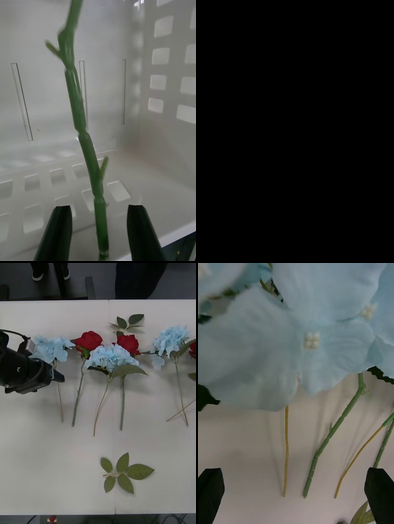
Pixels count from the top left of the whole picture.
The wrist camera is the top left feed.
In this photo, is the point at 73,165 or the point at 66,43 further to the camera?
the point at 73,165

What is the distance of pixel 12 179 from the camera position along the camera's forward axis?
157mm

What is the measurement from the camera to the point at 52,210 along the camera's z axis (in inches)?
5.07

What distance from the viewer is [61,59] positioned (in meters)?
0.147

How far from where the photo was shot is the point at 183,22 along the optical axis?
13.1 cm

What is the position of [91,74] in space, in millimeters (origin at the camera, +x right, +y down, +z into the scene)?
(-5, -57, 162)

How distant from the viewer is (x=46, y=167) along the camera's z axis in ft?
0.559

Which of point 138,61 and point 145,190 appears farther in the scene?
point 138,61

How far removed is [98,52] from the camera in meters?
0.159

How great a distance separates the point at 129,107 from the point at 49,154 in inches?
4.16

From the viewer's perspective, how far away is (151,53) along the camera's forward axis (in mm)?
164

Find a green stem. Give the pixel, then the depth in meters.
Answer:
[88,155], 0.186 meters

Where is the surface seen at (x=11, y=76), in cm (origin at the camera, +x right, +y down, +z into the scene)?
(-7.4, -4.8, 14.0)

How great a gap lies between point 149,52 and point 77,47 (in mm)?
74

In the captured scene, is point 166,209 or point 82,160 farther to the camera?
point 82,160

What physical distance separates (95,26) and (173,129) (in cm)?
12.6

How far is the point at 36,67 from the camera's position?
0.144 metres

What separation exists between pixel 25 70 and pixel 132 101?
0.384ft
